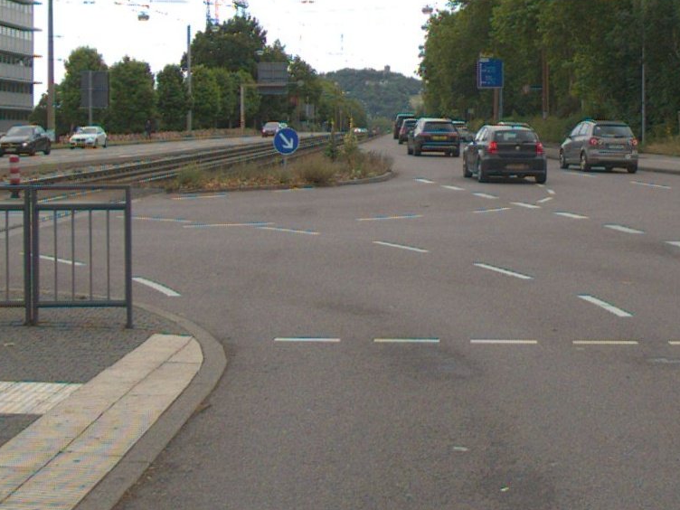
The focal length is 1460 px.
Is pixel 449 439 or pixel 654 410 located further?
pixel 654 410

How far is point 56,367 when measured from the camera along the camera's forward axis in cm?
942

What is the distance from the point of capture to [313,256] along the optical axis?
57.2ft

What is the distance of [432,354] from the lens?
10166 mm

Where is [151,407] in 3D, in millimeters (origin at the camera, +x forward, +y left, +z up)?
(8202, 1024, -788)

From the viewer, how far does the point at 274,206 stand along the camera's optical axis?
88.2ft

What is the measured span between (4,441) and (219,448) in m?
1.04

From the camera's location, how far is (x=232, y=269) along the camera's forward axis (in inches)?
627

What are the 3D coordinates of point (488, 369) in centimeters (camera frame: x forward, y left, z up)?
(954, -97, -71)

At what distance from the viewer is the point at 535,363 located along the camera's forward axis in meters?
9.77

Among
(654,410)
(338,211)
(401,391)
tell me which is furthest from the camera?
(338,211)

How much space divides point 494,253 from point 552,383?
28.9ft

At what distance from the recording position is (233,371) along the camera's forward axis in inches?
377

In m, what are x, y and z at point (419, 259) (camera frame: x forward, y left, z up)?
(17.06, -0.93, -0.05)

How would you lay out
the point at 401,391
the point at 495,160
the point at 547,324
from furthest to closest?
the point at 495,160, the point at 547,324, the point at 401,391

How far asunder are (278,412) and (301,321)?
361 cm

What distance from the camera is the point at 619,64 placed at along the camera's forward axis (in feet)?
224

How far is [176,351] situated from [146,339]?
478 millimetres

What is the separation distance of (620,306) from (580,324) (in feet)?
4.31

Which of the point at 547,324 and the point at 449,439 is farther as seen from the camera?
the point at 547,324

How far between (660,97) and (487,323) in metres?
53.4

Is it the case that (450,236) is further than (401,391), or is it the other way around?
(450,236)

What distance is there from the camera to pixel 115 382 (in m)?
8.94
